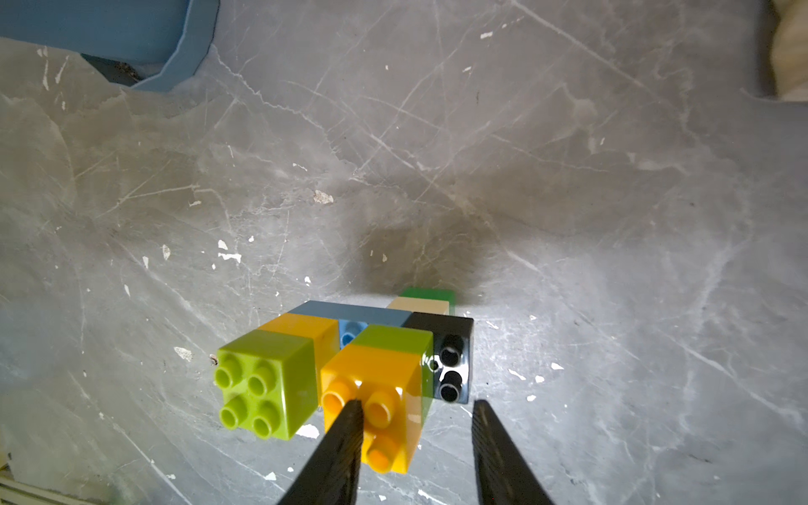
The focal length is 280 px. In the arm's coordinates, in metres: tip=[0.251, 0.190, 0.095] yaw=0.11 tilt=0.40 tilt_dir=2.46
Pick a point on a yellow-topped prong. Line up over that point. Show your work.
Yellow-topped prong: at (371, 384)
Where the gripper would land: (416, 414)
Error right in the image ≈ -0.013 m
Error up in the image ≈ 0.012 m
Image right, in the arm's axes = (cos(yaw), sin(yaw)) = (cos(0.11), sin(0.11)) = (0.994, 0.110)
Image up, in the arm's axes = (-sin(yaw), cos(yaw)) = (-0.110, 0.994)
Move = error right · image right + error up · image up = -0.013 · (0.994, 0.110) + 0.012 · (-0.110, 0.994) = (-0.014, 0.010) m
New position = tip + move = (0.251, 0.190) + (-0.014, 0.010) = (0.237, 0.200) m
Length of the move = √((-0.014)² + 0.010²) = 0.017 m
Lined up to begin with (within 0.02 m)? 0.017 < 0.02, so yes
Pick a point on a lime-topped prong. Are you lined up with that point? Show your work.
Lime-topped prong: at (267, 384)
Where the gripper would land: (416, 414)
Error right in the image ≈ -0.054 m
Error up in the image ≈ 0.005 m
Image right, in the arm's axes = (cos(yaw), sin(yaw)) = (cos(0.11), sin(0.11)) = (0.994, 0.110)
Image up, in the arm's axes = (-sin(yaw), cos(yaw)) = (-0.110, 0.994)
Move = error right · image right + error up · image up = -0.054 · (0.994, 0.110) + 0.005 · (-0.110, 0.994) = (-0.054, -0.001) m
New position = tip + move = (0.251, 0.190) + (-0.054, -0.001) = (0.197, 0.189) m
Length of the move = √((-0.054)² + (-0.001)²) = 0.054 m
Lined up (within 0.02 m)? 0.054 ≥ 0.02, so no
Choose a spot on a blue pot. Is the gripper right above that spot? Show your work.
Blue pot: at (108, 35)
Where the gripper would land: (416, 414)
Error right in the image ≈ -0.200 m
Error up in the image ≈ 0.152 m
Image right, in the arm's axes = (cos(yaw), sin(yaw)) = (cos(0.11), sin(0.11)) = (0.994, 0.110)
Image up, in the arm's axes = (-sin(yaw), cos(yaw)) = (-0.110, 0.994)
Move = error right · image right + error up · image up = -0.200 · (0.994, 0.110) + 0.152 · (-0.110, 0.994) = (-0.216, 0.129) m
New position = tip + move = (0.251, 0.190) + (-0.216, 0.129) = (0.035, 0.319) m
Length of the move = √((-0.216)² + 0.129²) = 0.252 m
Lined up (within 0.02 m)? 0.252 ≥ 0.02, so no
